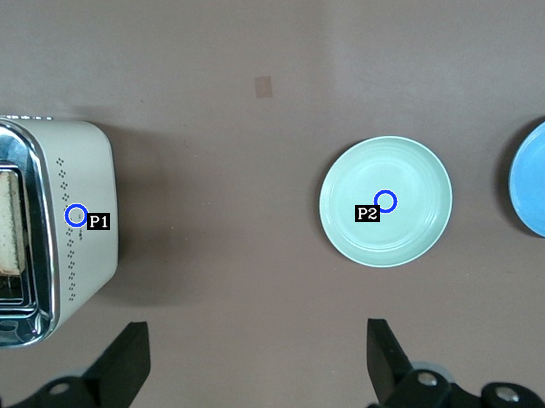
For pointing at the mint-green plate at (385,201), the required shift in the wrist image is up.
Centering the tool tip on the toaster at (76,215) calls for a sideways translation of 0.230 m left.
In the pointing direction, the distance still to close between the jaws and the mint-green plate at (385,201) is 0.396 m.
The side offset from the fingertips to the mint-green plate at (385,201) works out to 0.164 m right.
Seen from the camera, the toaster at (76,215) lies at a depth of 0.423 m.
